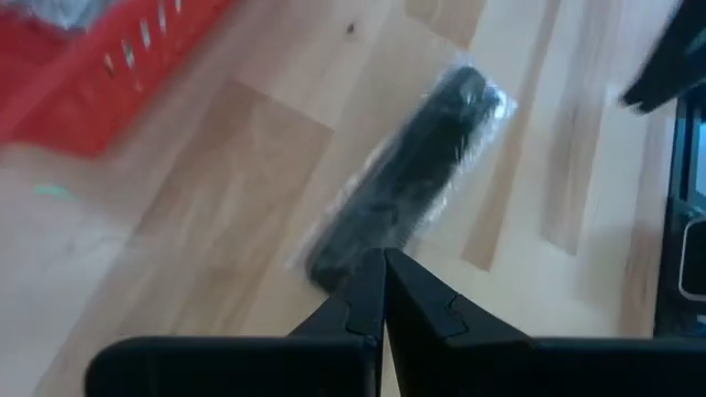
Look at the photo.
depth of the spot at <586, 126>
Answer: Approx. 19.7 cm.
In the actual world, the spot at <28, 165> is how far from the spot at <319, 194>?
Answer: Approx. 9.6 cm.
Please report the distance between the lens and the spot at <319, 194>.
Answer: Approx. 14.2 cm.
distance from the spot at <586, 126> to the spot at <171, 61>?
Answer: Approx. 20.8 cm.
